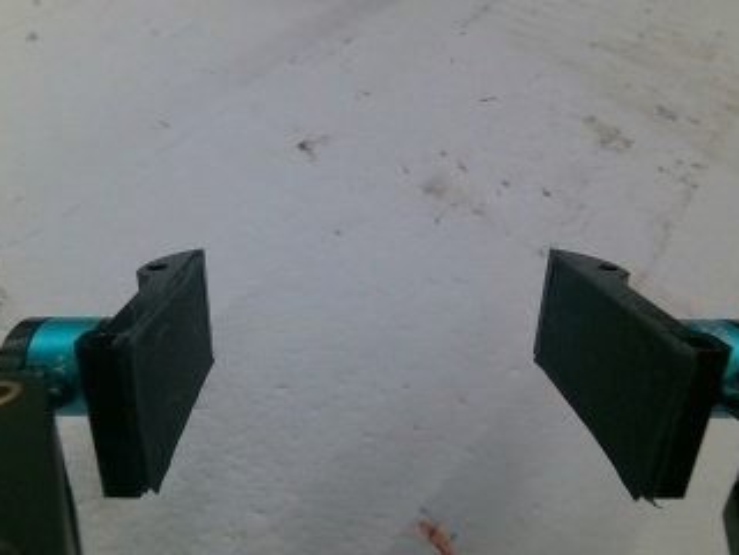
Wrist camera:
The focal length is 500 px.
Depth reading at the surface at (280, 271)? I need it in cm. I'd say 15.4cm.
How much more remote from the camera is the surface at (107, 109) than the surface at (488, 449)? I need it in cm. My estimate is 7.0cm.
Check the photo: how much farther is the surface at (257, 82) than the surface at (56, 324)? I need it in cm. I'd say 13.5cm.
